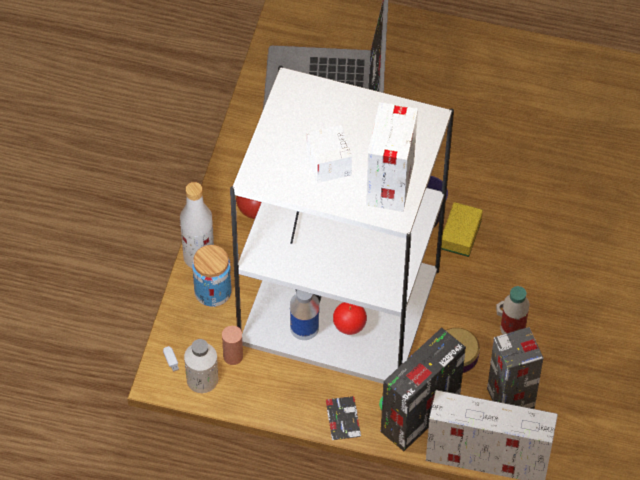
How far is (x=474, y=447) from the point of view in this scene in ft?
13.51

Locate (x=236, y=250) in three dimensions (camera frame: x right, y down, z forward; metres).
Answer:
(-0.147, 0.018, 4.047)

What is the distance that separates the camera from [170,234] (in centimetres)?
538.9

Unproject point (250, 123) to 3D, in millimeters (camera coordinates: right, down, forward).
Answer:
(-139, -234, 4611)

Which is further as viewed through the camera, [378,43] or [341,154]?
[378,43]

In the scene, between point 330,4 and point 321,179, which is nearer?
point 321,179

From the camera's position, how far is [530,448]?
4075 mm

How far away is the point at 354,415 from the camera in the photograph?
425.1 cm

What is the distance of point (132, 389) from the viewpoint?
427.9 centimetres

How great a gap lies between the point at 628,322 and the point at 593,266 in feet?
0.45

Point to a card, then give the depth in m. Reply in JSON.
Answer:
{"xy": [343, 418], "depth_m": 4.247}

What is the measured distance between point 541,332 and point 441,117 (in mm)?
579

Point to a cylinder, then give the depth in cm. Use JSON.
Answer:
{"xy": [232, 345], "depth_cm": 424.7}

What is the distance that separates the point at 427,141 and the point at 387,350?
20.70 inches

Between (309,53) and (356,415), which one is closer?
(356,415)

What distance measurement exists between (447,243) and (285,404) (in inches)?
18.06

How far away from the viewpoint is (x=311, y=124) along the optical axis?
3964 mm

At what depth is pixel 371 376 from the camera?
427.9 centimetres

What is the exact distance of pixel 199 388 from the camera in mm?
4260
